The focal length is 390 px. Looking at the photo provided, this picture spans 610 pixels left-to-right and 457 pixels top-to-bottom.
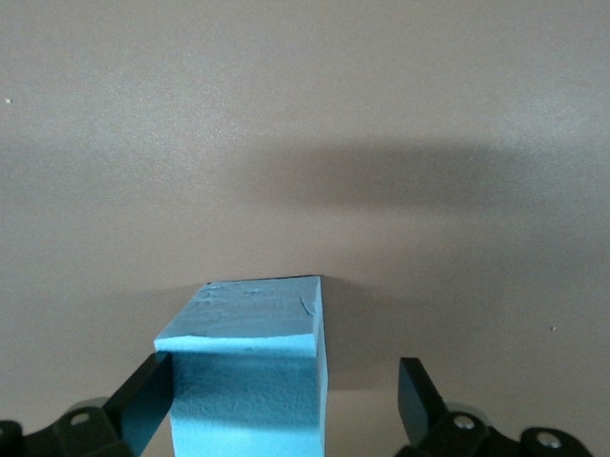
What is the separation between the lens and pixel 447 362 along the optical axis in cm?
20.5

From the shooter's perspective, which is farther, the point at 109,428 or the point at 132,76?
the point at 132,76

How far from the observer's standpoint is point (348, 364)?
20.5 cm

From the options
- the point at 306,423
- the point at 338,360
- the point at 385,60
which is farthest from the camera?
the point at 338,360

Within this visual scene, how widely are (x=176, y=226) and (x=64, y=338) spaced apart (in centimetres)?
8.8

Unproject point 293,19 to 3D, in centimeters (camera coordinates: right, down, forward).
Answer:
(-0.5, -9.5, 17.5)

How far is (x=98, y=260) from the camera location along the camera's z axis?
7.68 inches

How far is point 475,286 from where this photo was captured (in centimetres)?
19.7

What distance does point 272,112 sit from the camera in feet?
0.598

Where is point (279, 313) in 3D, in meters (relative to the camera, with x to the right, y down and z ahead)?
(-0.010, 0.034, 0.155)

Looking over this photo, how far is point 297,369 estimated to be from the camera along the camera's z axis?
0.453 ft

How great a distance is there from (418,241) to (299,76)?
0.324 feet

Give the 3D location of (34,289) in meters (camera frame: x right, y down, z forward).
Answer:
(-0.140, 0.031, 0.198)

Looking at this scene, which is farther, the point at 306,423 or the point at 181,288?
the point at 181,288

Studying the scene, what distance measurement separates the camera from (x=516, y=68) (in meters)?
0.178

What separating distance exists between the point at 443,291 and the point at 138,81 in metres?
0.181

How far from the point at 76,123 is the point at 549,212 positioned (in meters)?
0.235

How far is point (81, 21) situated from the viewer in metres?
0.175

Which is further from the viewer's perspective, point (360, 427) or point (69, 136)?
point (360, 427)

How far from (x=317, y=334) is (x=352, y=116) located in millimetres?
102

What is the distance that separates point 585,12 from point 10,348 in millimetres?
329

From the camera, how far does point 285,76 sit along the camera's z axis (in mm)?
179

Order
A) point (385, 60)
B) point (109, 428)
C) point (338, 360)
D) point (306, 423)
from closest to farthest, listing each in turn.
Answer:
point (109, 428) → point (306, 423) → point (385, 60) → point (338, 360)
